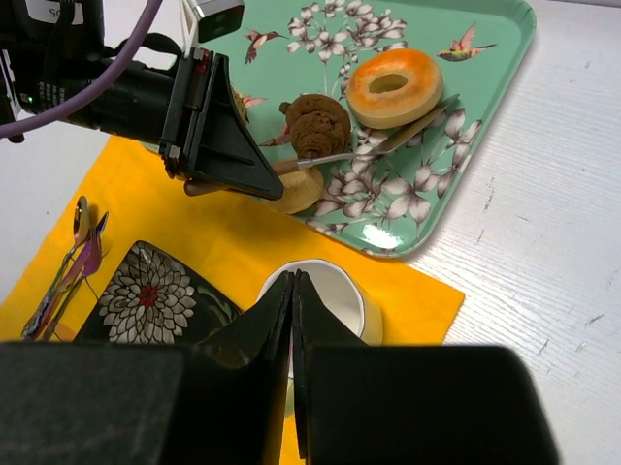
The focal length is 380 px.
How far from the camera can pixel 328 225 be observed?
15.76 inches

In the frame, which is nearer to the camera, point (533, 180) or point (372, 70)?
point (533, 180)

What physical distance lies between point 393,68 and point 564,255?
0.238m

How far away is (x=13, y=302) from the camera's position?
547mm

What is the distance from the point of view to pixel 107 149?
57.7cm

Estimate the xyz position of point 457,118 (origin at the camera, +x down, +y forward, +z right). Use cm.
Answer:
(-12.2, 38.4, 14.9)

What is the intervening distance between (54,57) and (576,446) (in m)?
0.467

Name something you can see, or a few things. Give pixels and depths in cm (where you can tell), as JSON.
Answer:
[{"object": "mint-green flowered tray", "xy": [485, 81], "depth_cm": 38.5}, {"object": "wooden-handled metal spatula", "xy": [388, 144], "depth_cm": 40.1}, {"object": "pale yellow mug", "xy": [340, 292]}]

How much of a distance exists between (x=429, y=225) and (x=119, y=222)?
40.8 cm

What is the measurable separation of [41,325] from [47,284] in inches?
2.29

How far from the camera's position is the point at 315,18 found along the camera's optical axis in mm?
499

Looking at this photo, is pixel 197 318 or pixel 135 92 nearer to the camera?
pixel 135 92

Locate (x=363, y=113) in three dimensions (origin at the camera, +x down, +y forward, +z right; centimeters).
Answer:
(-12.7, 38.6, 5.3)

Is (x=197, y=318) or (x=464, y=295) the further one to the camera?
(x=197, y=318)

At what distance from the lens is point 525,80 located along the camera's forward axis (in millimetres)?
374

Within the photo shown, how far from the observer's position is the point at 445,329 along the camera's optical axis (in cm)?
32.8

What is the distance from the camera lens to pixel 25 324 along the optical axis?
0.524 meters

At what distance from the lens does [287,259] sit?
406 millimetres
